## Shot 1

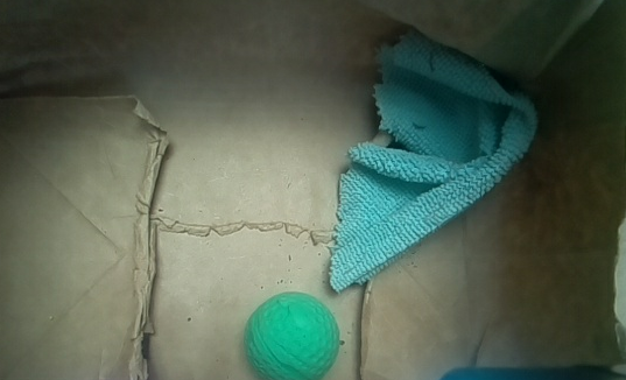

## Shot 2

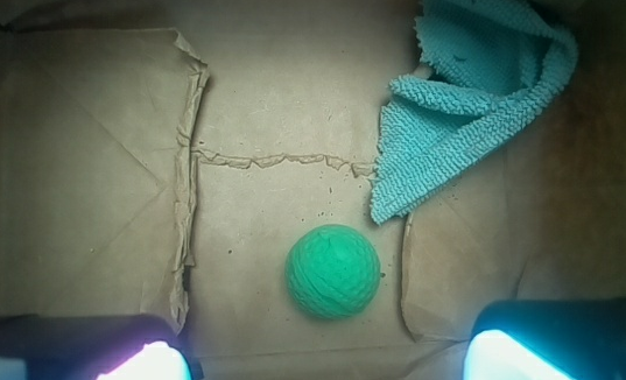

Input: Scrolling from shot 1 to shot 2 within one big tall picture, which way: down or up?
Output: Down
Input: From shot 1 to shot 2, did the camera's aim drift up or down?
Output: Down
